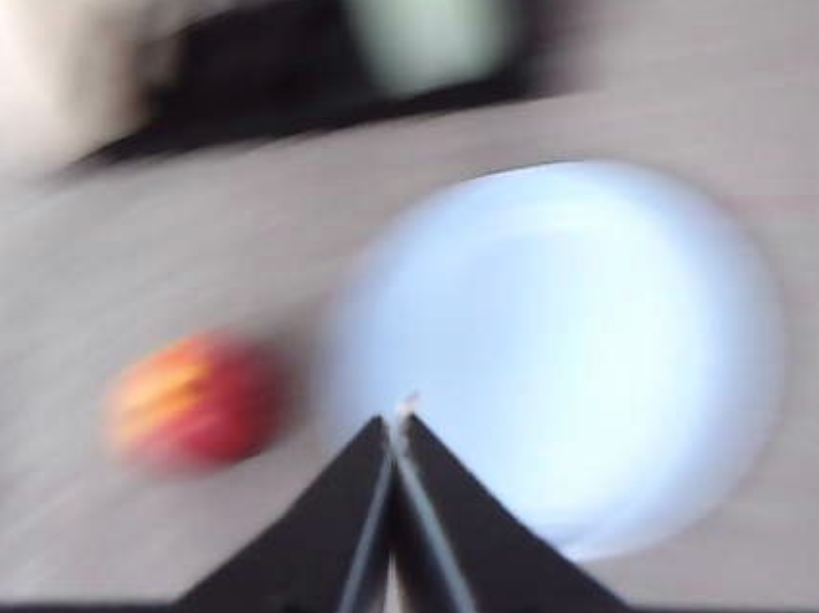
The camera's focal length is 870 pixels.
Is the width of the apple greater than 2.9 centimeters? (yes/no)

yes

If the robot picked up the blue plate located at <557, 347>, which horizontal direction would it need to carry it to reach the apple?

left

